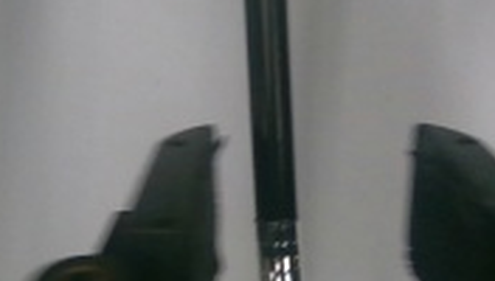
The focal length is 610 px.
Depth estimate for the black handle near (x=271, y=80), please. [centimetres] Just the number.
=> 8.8
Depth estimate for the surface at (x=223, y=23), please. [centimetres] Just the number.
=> 23.1
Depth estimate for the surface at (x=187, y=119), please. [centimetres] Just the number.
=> 22.9
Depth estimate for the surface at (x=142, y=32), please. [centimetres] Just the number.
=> 22.6
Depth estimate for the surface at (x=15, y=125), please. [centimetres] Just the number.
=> 21.8
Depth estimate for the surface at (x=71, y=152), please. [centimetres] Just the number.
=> 22.1
